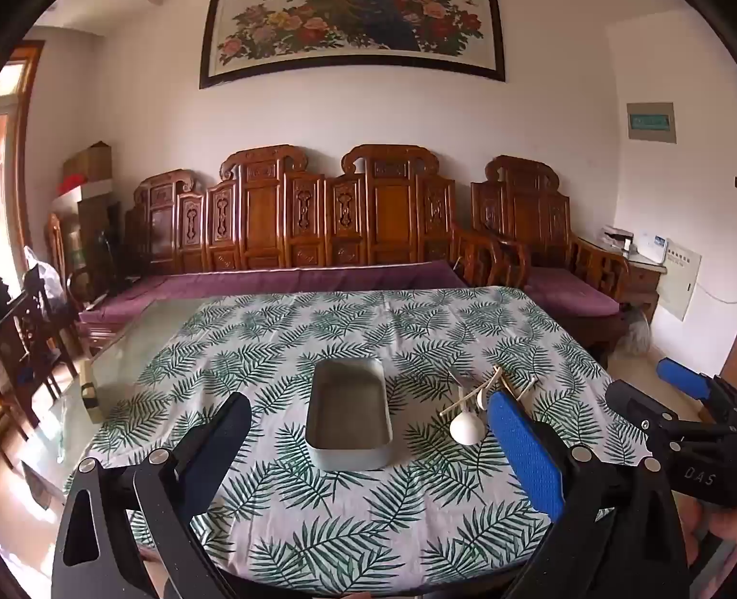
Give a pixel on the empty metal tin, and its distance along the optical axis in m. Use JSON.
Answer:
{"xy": [349, 410], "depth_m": 0.487}

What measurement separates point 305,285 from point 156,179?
1.29 m

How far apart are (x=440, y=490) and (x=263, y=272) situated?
4.503 feet

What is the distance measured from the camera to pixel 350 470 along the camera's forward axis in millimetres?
371

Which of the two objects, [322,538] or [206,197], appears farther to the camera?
[206,197]

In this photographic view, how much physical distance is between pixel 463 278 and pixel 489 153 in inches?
31.40

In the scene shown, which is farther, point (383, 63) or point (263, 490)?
point (383, 63)

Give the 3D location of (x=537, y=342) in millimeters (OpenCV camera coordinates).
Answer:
(436, 108, 666)

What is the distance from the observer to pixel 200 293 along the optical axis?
1.25 m

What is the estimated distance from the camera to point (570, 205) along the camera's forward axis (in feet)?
5.13

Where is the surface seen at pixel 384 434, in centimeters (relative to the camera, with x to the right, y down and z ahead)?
(2.5, 21.6, 43.7)

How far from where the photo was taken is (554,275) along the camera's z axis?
55.84 inches

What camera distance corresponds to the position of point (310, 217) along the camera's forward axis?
1.53 metres

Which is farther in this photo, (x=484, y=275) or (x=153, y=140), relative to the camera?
(x=153, y=140)

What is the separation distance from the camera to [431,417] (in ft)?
1.54

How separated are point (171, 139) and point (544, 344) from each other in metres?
2.15

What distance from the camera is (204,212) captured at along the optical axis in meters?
1.50

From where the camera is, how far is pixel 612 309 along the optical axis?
3.468 feet
